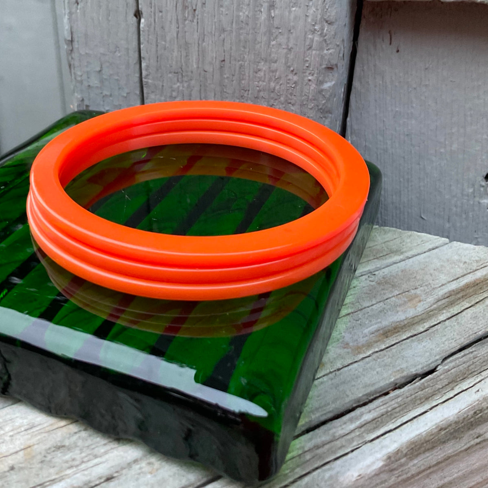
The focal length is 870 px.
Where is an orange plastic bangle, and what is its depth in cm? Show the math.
Location: (183, 252)
Endpoints: (27, 209), (366, 198)
Span in the image = sqrt((366 - 27)**2 + (209 - 198)**2) = 339 px
True span ~ 7.9 cm
Depth = focal length * true span / span in the image = 870 * 7.9 / 339 = 20.3 cm
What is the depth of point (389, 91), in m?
0.26
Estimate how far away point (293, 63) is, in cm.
25.6
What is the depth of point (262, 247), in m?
0.19
